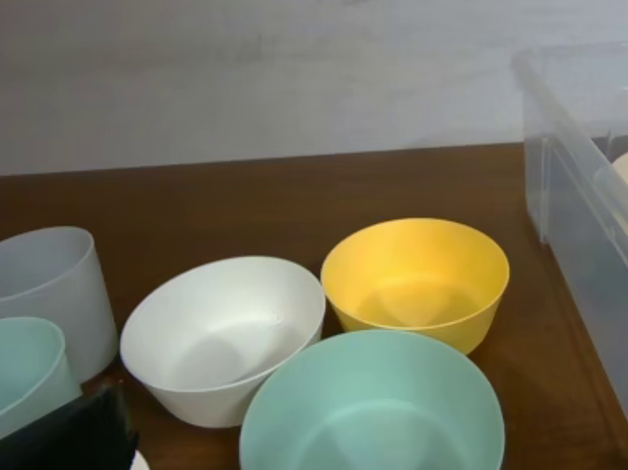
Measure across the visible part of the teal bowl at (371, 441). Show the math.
Real size ≈ 11.9 cm
Edges: (244, 422), (501, 422)
Size in pixels = 501 − 244 = 257 px
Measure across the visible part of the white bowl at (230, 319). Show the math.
Real size ≈ 11.6 cm
Edges: (158, 398), (285, 260)
Size in pixels = √((285 − 158)² + (398 − 260)²) = 188 px
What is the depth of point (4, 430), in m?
0.212
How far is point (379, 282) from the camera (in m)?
0.390
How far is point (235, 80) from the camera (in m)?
0.580
